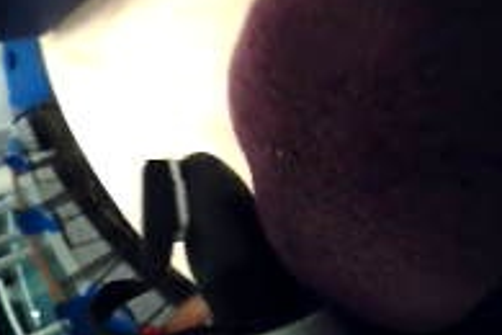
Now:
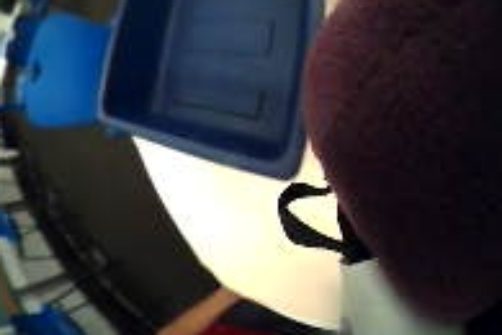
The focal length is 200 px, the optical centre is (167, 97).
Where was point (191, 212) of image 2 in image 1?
[100, 148]
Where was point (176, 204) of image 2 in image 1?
[88, 142]
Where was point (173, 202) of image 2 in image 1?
[85, 139]
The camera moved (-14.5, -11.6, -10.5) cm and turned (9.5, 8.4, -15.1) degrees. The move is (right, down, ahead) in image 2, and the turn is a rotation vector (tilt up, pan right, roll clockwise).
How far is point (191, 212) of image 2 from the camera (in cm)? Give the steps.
In image 1: (100, 148)
Lens distortion: too large to triangulate
Depth ≈ 27.5 cm
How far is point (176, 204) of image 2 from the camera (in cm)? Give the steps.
In image 1: (88, 142)
Lens distortion: too large to triangulate
Depth ≈ 29.1 cm
